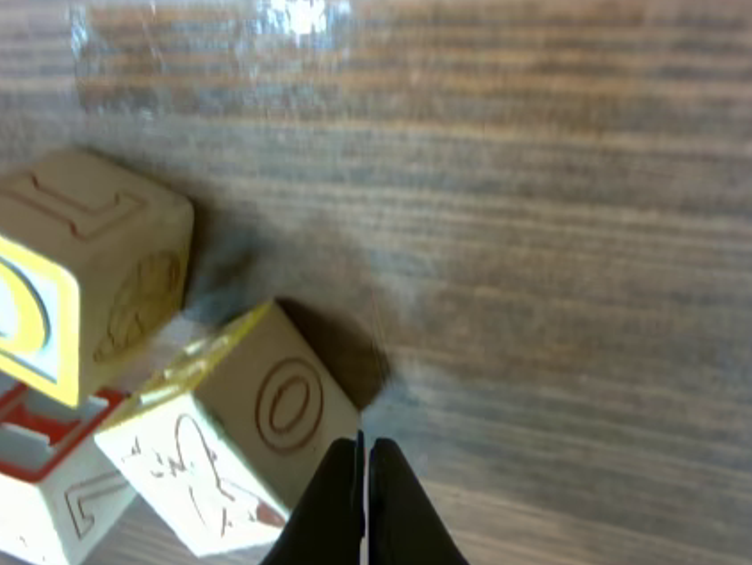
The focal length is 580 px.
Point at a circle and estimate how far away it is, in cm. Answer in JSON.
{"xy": [289, 396], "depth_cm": 10.1}
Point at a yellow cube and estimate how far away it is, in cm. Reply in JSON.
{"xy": [59, 237], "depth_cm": 8.8}
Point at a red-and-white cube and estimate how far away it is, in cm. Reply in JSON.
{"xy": [43, 496], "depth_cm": 11.9}
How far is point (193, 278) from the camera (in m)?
0.116
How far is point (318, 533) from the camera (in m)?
0.063
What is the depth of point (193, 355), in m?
0.110
